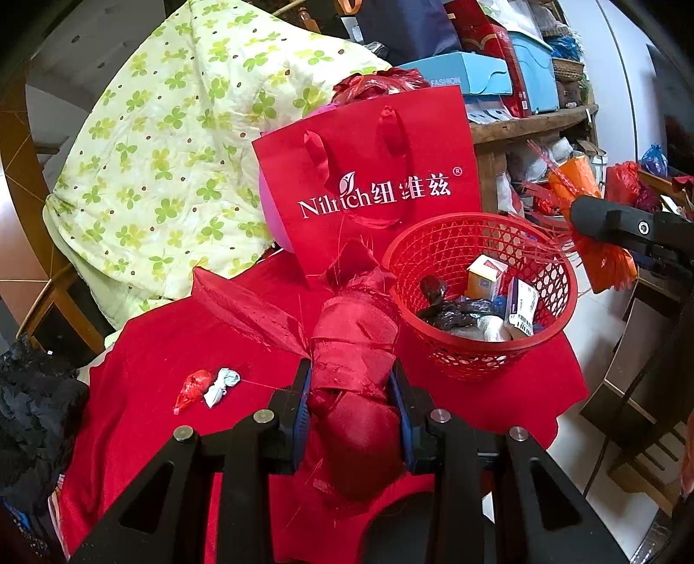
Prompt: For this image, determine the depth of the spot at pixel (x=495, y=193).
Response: Roughly 590 millimetres.

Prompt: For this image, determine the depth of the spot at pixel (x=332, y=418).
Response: Roughly 87 millimetres.

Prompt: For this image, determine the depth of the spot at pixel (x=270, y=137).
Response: Roughly 374 millimetres.

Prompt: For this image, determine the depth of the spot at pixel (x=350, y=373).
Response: Roughly 96 millimetres.

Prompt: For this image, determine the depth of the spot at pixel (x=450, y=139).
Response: Roughly 310 millimetres.

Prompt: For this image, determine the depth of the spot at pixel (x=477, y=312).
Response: Roughly 283 millimetres.

